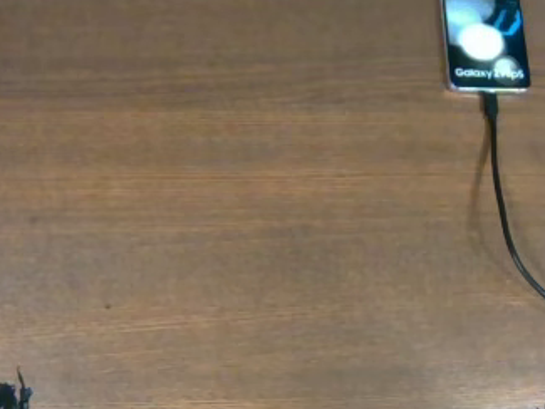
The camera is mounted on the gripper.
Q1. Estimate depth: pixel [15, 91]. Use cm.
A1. Approximately 42.5 cm.

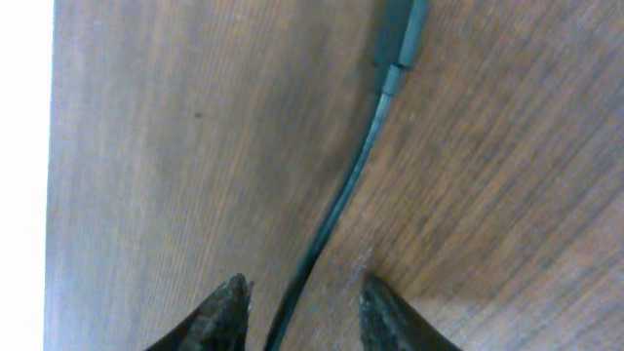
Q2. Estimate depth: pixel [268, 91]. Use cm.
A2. Approximately 11.0 cm.

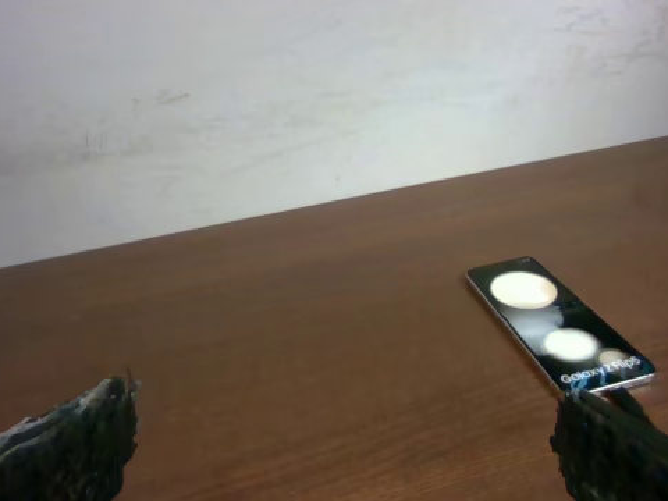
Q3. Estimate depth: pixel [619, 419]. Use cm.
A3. Approximately 7.7 cm.

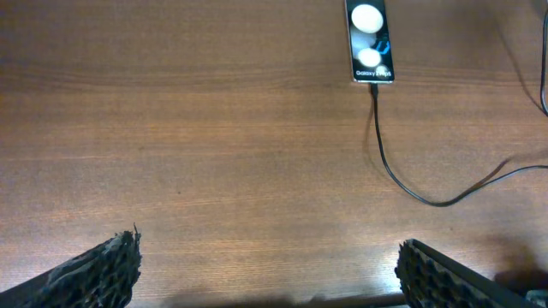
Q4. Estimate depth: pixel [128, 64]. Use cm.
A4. Approximately 41.8 cm.

